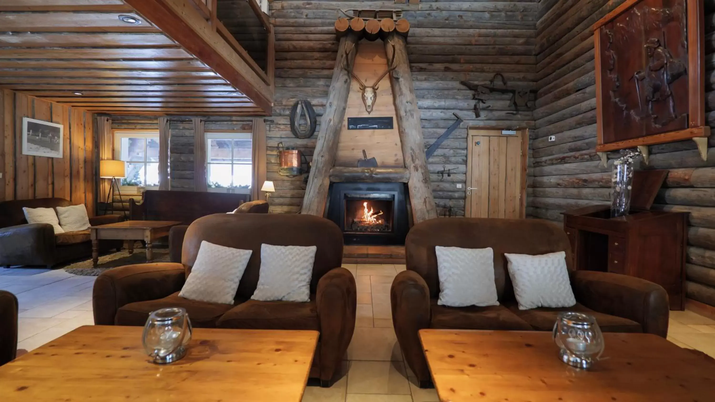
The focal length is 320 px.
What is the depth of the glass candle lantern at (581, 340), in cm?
111.5
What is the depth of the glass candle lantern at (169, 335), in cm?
112.0
